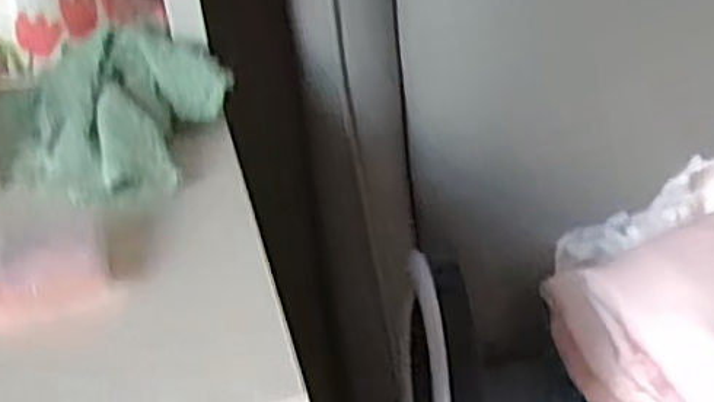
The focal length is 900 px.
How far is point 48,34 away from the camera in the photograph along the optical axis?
1.717ft

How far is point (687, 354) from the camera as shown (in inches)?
20.94

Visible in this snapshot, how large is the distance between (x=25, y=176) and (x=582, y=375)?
426 millimetres

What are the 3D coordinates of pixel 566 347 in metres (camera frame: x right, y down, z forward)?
(0.161, 0.112, 0.675)

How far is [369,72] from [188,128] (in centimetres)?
32.2

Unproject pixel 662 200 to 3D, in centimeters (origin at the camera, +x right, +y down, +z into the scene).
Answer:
(22.0, 0.0, 63.7)

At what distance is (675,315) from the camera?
0.539 meters

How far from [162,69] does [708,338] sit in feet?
1.154

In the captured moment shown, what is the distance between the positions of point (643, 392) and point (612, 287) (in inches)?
3.21

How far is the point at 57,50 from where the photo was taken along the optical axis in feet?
1.740

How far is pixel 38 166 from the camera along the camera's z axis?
0.444 m

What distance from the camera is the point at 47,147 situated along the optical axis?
0.450 m

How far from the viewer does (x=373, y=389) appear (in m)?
0.817

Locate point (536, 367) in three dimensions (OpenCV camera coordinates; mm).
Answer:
(157, 146, 768)

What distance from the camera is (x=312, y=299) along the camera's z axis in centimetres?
77.6

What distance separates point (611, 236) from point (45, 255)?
16.30 inches

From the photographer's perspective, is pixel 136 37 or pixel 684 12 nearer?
pixel 136 37

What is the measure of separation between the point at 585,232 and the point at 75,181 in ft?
1.209

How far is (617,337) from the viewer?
59.3 centimetres
